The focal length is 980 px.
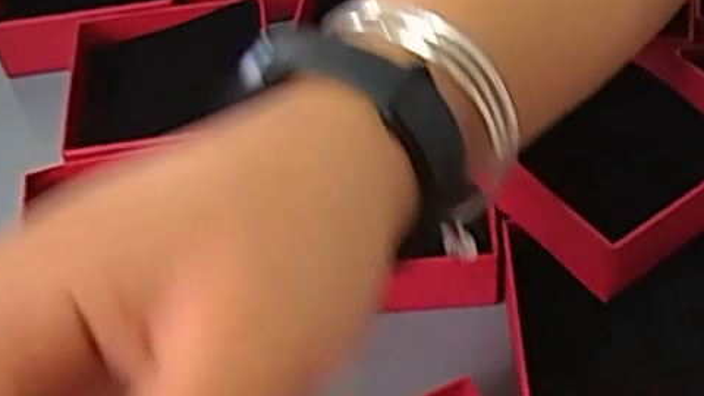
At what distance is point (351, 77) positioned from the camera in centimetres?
21.6

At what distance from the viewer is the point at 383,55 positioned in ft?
0.730

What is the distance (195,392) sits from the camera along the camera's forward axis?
0.534 ft

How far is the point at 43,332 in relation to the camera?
163 mm

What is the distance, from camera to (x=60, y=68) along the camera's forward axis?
0.496 meters

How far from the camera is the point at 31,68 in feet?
1.622
